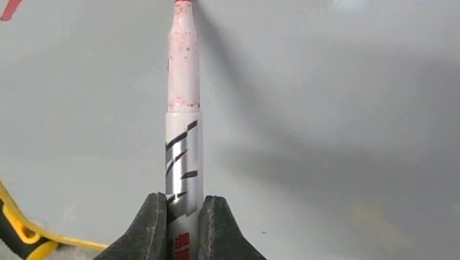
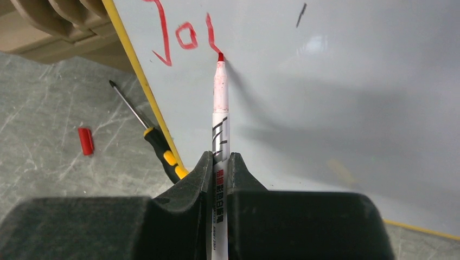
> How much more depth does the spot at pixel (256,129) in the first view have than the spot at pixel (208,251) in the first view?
Subtracting the depth of the spot at pixel (208,251) in the first view from that of the spot at pixel (256,129) in the first view gives 0.069 m.
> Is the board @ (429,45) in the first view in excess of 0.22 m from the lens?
no
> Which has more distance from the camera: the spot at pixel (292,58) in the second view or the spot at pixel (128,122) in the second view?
Between the spot at pixel (128,122) in the second view and the spot at pixel (292,58) in the second view, the more distant from the lens is the spot at pixel (128,122) in the second view.
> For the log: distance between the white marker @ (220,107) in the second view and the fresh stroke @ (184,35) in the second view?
The distance from the white marker @ (220,107) in the second view to the fresh stroke @ (184,35) in the second view is 0.044 m.
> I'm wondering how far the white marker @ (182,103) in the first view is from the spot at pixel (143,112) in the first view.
distance from the spot at pixel (143,112) in the first view to the white marker @ (182,103) in the first view is roughly 0.048 m
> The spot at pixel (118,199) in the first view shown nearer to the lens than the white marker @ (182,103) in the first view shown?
no
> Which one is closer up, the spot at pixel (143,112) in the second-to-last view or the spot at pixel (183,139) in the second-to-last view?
Out of the spot at pixel (143,112) in the second-to-last view and the spot at pixel (183,139) in the second-to-last view, closest to the camera is the spot at pixel (183,139) in the second-to-last view.
